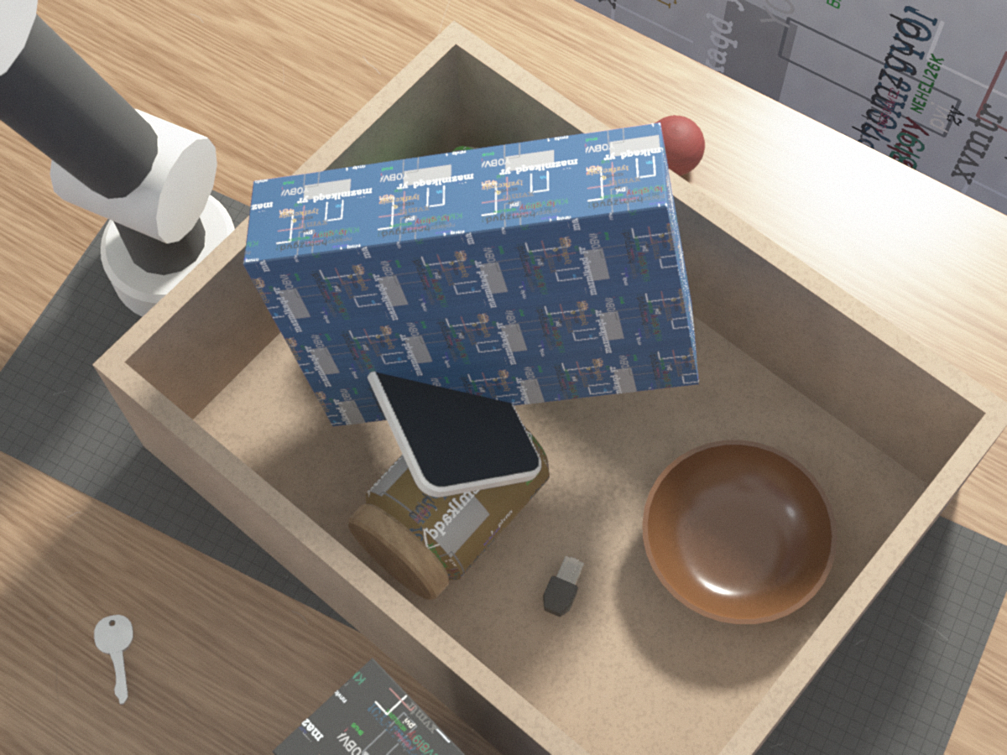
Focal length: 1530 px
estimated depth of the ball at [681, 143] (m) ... 0.985
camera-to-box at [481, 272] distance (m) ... 0.765
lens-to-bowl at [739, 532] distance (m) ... 0.907
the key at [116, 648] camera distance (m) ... 0.889
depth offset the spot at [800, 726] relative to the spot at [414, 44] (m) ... -0.201
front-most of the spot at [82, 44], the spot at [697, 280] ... spot at [697, 280]
